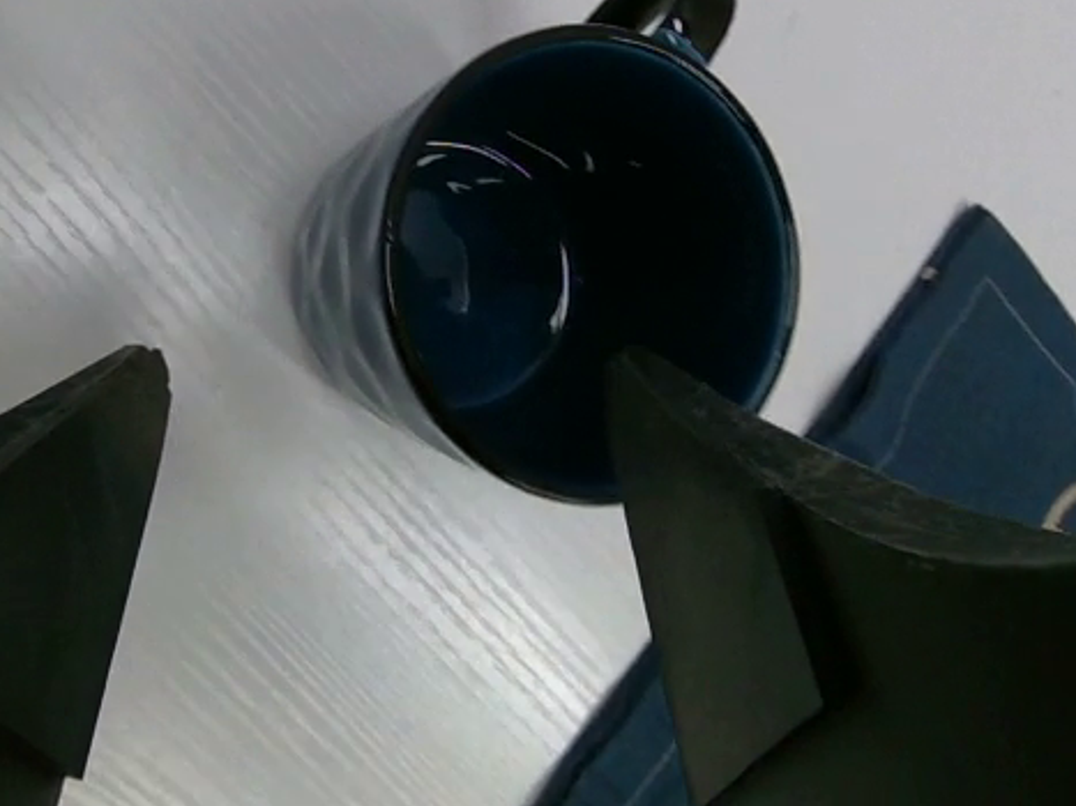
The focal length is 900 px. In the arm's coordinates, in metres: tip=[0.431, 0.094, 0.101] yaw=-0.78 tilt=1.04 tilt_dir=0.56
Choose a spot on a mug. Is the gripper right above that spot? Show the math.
Mug: pixel (577, 203)
Going straight down, the gripper lands at: (385, 366)
Offset right in the image ≈ 0.073 m
Offset up in the image ≈ 0.043 m
Image right, in the arm's axes = (cos(yaw), sin(yaw)) = (cos(-0.78), sin(-0.78)) = (0.711, -0.703)
Image up, in the arm's axes = (-sin(yaw), cos(yaw)) = (0.703, 0.711)
Move = offset right × image right + offset up × image up = 0.073 × (0.711, -0.703) + 0.043 × (0.703, 0.711) = (0.082, -0.021) m
New position = tip + move = (0.431, 0.094) + (0.082, -0.021) = (0.513, 0.073) m
Length of the move = √(0.082² + (-0.021)²) = 0.085 m
Lined up (within 0.02 m)? 0.085 ≥ 0.02, so no
